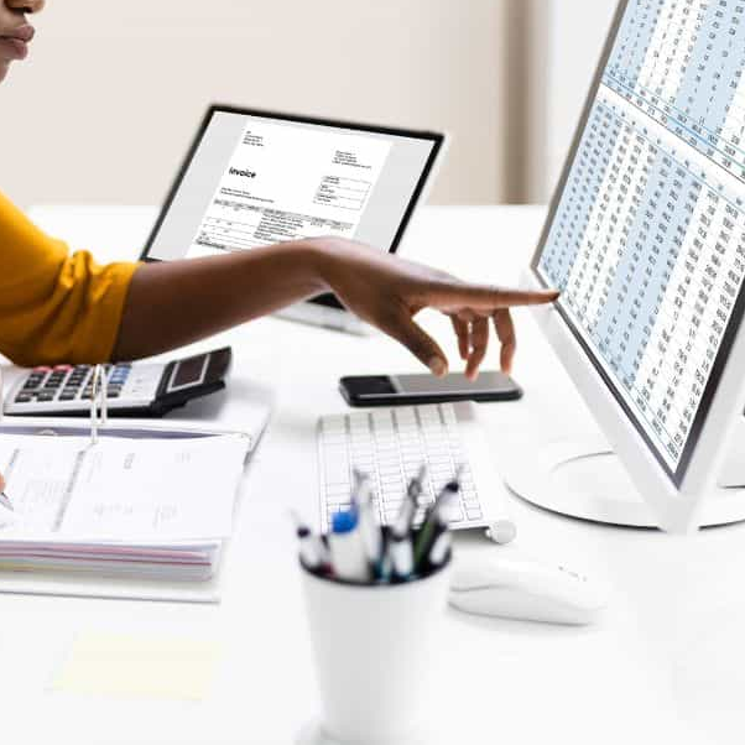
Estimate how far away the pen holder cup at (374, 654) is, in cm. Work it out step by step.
Edge pixels: (374, 585), (374, 744)
Actual size parallel to the image plane ≈ 8.2 cm
Size in the image = 744 - 585 = 159 px
Focal length ≈ 1700 px
Distance = focal length * actual size / size in the image = 1700 * 8.2 / 159 = 87.7 cm
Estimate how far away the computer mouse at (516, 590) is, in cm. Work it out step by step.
Edge pixels: (448, 585), (603, 604)
Actual size parallel to the image plane ≈ 9.7 cm
Size in the image = sqrt((603 - 448)^2 + (604 - 585)^2) = 156 px
Distance = focal length * actual size / size in the image = 1700 * 9.7 / 156 = 105.7 cm
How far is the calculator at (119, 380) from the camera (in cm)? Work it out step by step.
Edge pixels: (3, 404), (228, 377)
Actual size parallel to the image plane ≈ 19.9 cm
Size in the image = sqrt((228 - 3)^2 + (404 - 377)^2) = 227 px
Distance = focal length * actual size / size in the image = 1700 * 19.9 / 227 = 149.0 cm
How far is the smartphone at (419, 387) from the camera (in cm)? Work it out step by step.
Edge pixels: (339, 392), (520, 386)
Actual size parallel to the image plane ≈ 15.8 cm
Size in the image = sqrt((520 - 339)^2 + (392 - 386)^2) = 181 px
Distance = focal length * actual size / size in the image = 1700 * 15.8 / 181 = 148.4 cm
